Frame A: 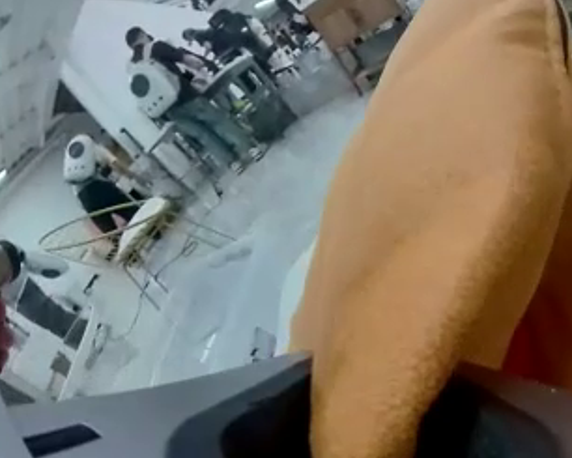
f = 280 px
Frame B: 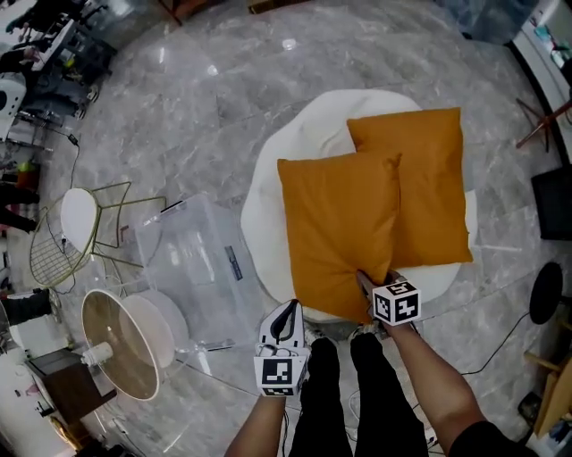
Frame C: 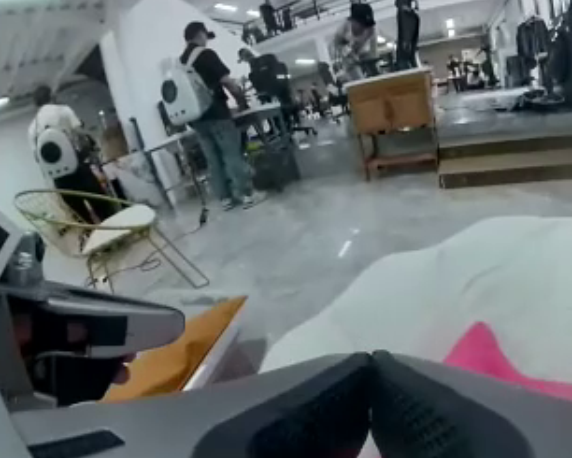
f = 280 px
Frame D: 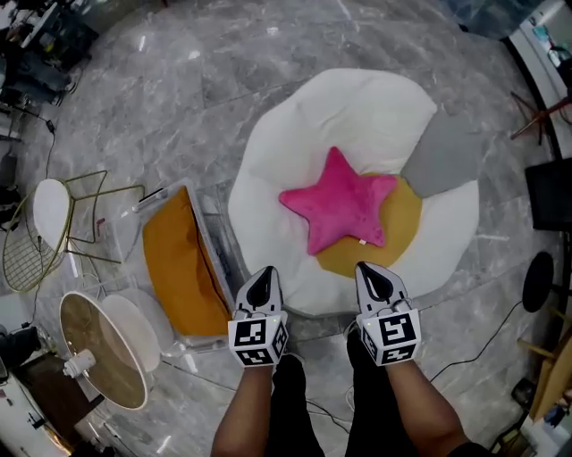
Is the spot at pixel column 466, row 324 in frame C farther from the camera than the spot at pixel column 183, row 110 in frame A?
no
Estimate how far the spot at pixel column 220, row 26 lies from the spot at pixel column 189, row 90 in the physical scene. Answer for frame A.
roughly 4.5 ft
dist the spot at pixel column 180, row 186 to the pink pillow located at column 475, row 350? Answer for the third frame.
roughly 12.6 ft
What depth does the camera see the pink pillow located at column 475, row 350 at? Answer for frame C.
roughly 1.2 ft
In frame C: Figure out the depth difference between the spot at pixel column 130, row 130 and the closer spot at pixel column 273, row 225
roughly 6.6 ft
